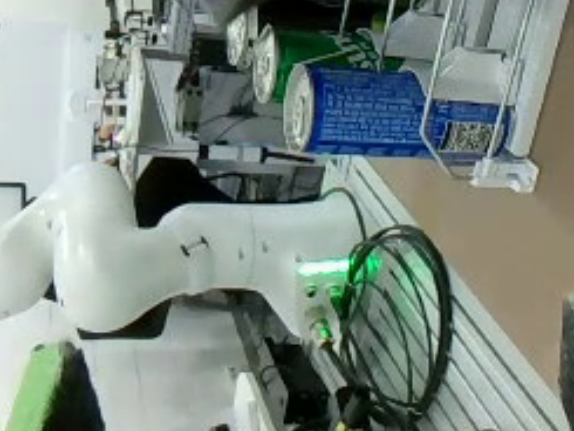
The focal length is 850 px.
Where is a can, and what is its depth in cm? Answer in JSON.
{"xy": [279, 50], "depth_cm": 54.3}
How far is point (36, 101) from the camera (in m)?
2.623
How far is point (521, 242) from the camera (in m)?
0.523
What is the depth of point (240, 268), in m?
1.040
